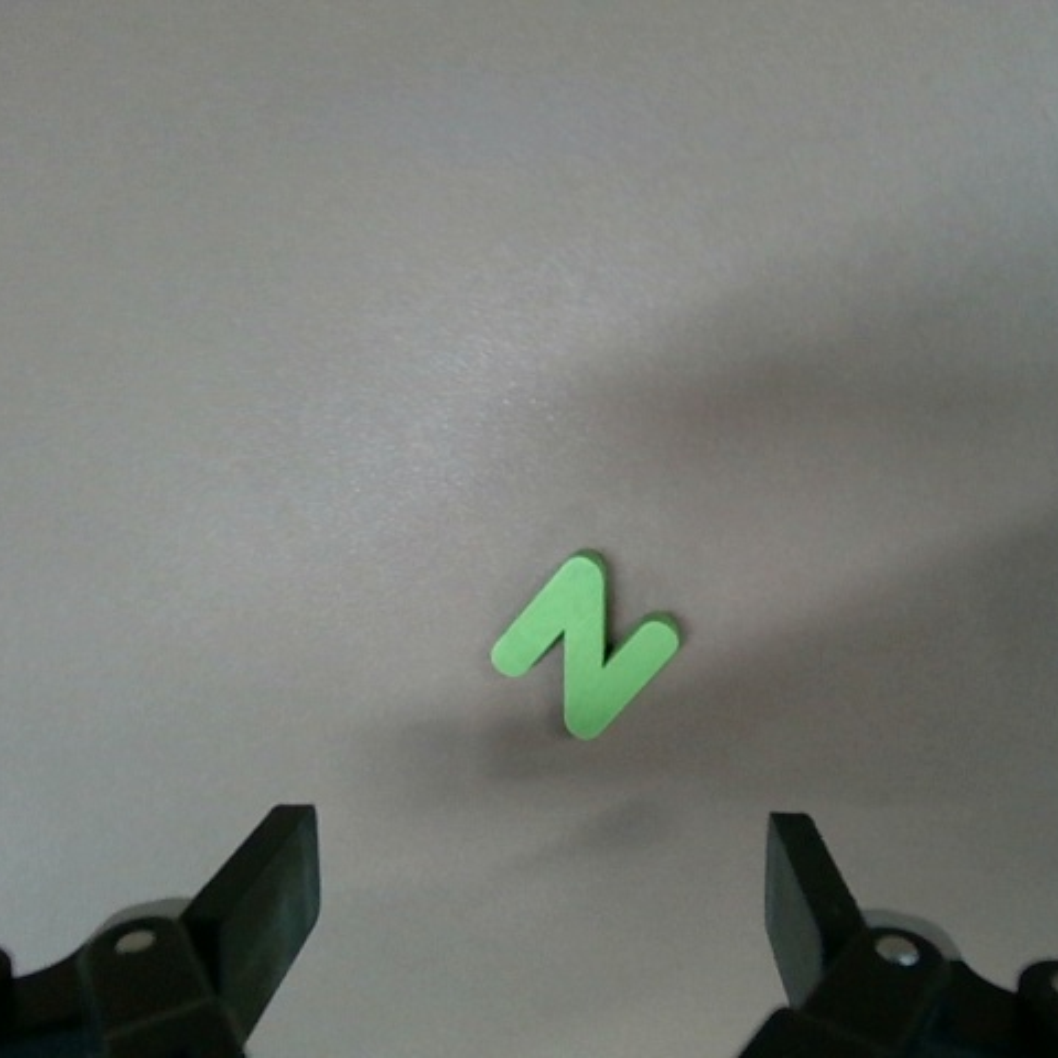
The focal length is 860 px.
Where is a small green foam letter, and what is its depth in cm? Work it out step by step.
Pixel: (567, 611)
Edges: (534, 600), (638, 691)
Apparent span = sqrt((638 - 534)^2 + (691 - 600)^2) = 138 px
Real span: about 2.9 cm
Depth = focal length * real span / apparent span = 860 * 2.9 / 138 = 18.1 cm
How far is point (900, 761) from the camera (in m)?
0.181
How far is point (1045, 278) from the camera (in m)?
0.162
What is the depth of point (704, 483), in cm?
17.7
